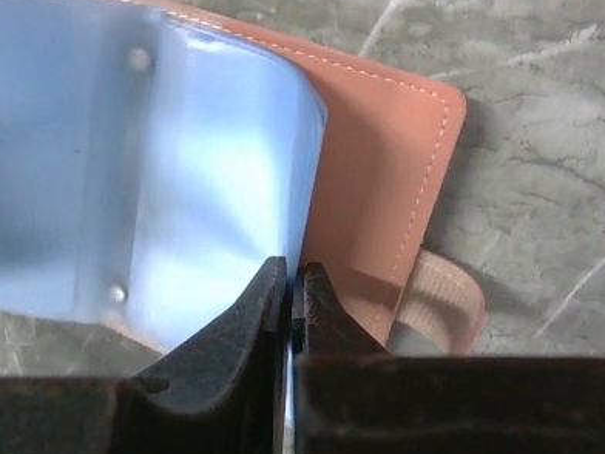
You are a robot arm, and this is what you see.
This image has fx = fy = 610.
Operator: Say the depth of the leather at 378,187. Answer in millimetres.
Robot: approx. 153 millimetres
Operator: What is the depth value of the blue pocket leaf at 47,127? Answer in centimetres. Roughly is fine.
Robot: approx. 15 centimetres
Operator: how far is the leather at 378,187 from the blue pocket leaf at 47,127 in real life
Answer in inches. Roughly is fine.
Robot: approx. 3 inches
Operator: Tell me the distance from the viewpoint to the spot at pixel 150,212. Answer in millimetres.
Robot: approx. 171 millimetres
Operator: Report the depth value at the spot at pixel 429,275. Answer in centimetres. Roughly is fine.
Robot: approx. 16 centimetres
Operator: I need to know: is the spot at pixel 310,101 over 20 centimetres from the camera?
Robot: no
